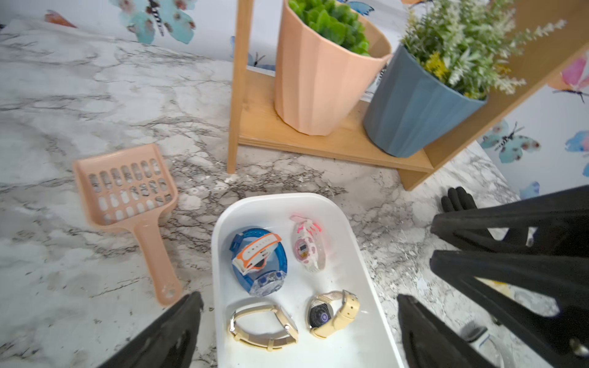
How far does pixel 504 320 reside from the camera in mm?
94

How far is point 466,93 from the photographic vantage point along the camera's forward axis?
0.25 meters

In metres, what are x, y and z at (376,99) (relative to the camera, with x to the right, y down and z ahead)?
(0.124, -0.130, 0.325)

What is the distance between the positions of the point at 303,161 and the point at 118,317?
1.014 ft

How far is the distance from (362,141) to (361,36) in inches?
5.71

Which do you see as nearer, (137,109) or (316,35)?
(316,35)

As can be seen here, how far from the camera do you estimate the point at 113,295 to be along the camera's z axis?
209mm

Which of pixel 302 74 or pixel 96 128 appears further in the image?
pixel 96 128

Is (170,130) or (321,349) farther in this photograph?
(170,130)

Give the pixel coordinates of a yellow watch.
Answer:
(331, 314)

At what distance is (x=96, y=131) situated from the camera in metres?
0.29

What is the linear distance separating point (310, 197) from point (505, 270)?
0.19 metres

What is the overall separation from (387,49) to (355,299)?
0.28 meters

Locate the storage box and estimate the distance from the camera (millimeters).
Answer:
[277,197], 250 millimeters

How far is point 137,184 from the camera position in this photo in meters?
0.27

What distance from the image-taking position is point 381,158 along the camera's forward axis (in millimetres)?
340

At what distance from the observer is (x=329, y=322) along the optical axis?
0.691 ft

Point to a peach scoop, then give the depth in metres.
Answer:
(127, 197), 0.258 metres

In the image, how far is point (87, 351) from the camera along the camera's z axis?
0.18 metres

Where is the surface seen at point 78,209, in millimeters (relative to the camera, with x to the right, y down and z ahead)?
(-252, 23, 237)
